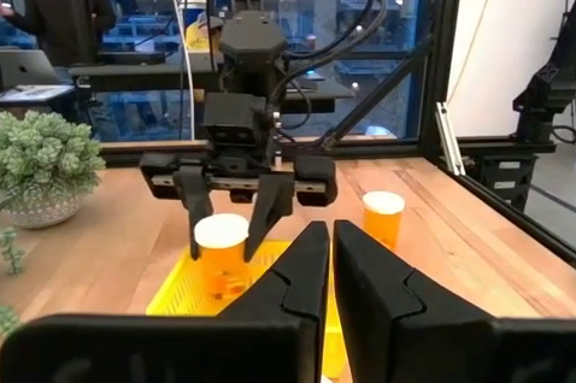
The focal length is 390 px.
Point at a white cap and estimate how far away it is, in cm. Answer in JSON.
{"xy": [222, 228], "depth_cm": 32.8}
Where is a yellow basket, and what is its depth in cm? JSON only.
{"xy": [178, 299], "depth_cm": 29.5}
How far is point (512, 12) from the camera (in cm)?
252.5
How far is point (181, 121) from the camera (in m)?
1.176
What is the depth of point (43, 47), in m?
1.999
